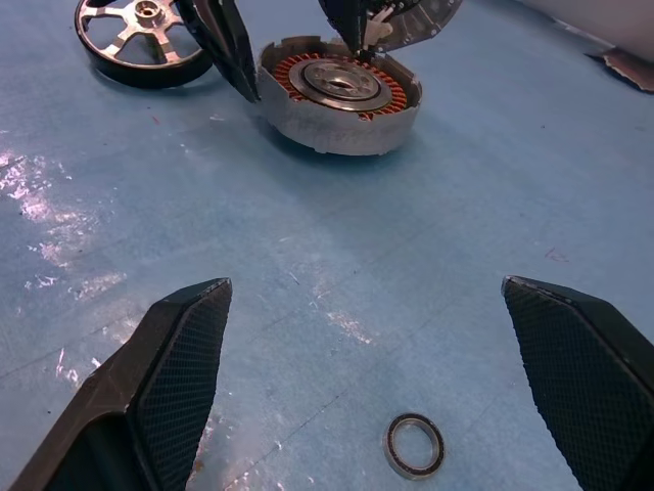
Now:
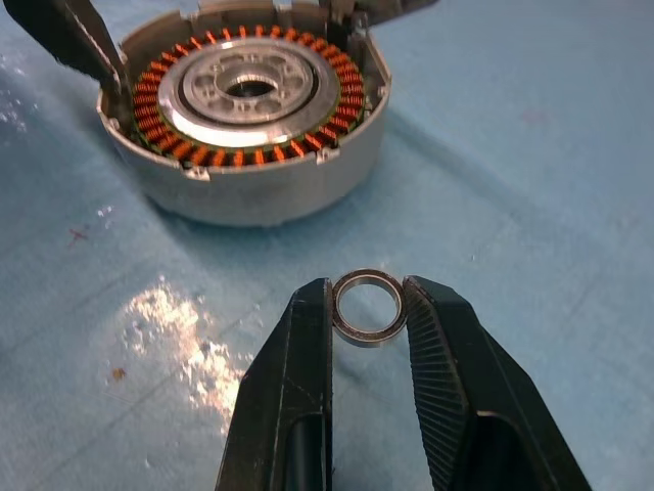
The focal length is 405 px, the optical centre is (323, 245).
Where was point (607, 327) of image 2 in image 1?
hidden
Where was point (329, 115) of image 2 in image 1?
moved
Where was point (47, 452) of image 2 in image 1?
out of view
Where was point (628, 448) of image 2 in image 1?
out of view
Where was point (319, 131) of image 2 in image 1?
moved
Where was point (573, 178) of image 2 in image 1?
hidden
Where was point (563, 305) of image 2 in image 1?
hidden
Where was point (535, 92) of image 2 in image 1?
[558, 231]
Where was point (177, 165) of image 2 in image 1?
moved
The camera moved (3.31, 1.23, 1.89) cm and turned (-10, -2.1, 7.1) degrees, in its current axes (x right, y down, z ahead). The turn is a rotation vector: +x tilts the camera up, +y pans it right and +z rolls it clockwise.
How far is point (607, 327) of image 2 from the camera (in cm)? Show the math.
Same point in image 1: hidden, so can't triangulate
Estimated depth: about 13.5 cm
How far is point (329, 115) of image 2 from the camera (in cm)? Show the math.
Same point in image 1: it moved, so can't triangulate
Estimated depth: about 13.9 cm
